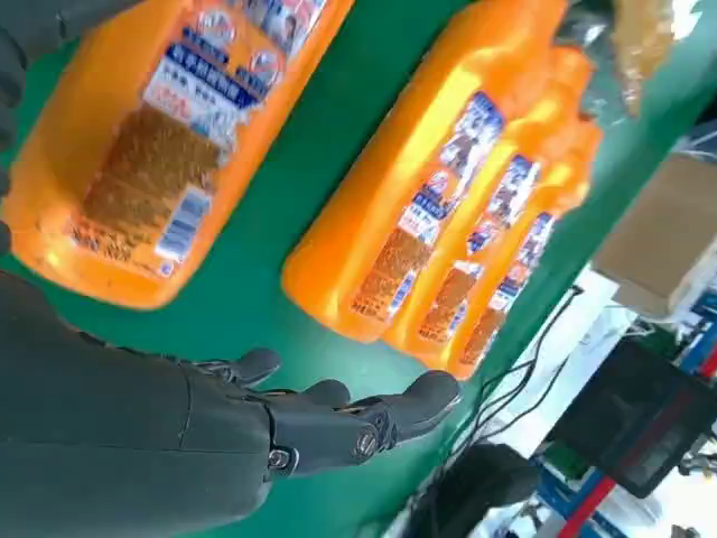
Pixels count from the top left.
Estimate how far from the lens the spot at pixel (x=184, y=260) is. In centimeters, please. 22.0 cm, roughly.
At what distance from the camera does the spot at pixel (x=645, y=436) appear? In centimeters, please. It's about 176.0 cm away.
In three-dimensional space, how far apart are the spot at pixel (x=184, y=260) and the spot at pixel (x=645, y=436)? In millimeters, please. Around 1992 mm, point to point.
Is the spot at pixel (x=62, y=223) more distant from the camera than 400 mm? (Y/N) N.
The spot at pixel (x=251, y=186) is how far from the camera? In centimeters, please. Depth: 29.6 cm.
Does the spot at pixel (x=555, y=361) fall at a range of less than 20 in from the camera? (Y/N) N.
